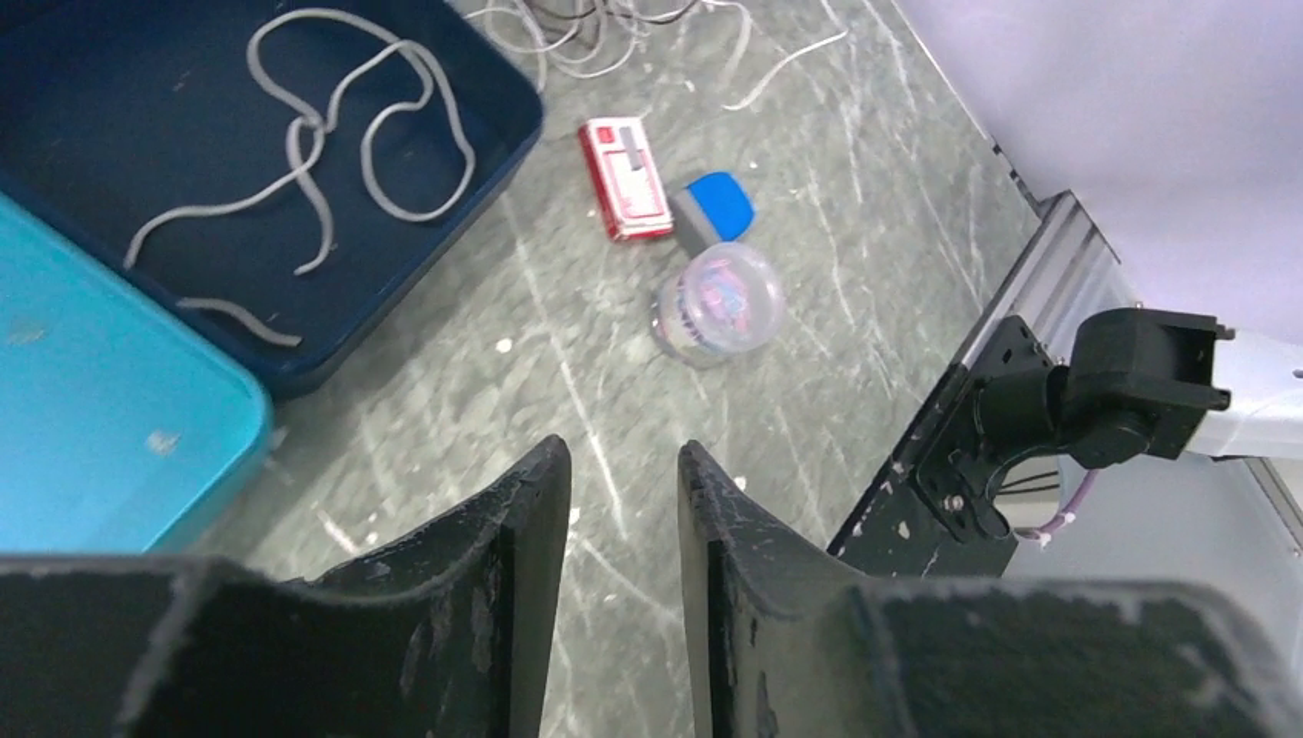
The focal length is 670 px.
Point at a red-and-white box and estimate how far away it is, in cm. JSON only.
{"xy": [612, 137], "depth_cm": 38.6}
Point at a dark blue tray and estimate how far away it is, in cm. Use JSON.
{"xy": [142, 126], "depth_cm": 28.7}
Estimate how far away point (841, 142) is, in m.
0.503
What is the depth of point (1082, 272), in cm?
62.1
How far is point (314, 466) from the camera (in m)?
0.292
